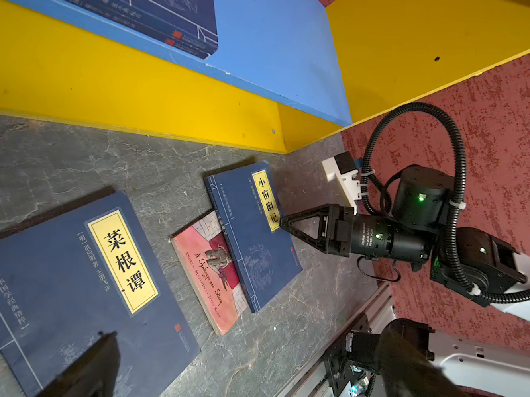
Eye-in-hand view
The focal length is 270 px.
Taking the pink book near [199, 243] as reference, does the navy book near [66, 281] lie to the right or left of it in the picture?
Answer: Left
With respect to the camera, is the navy book near [66, 281] moved farther or closer when it's brought to the pink book near [199, 243]?
Answer: Farther
